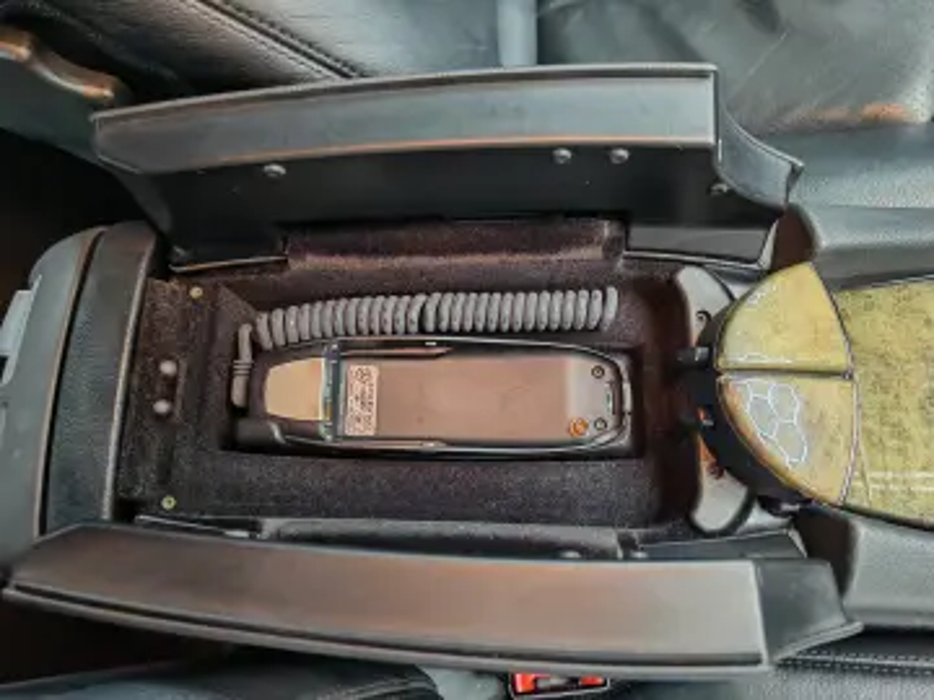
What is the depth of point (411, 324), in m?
0.340
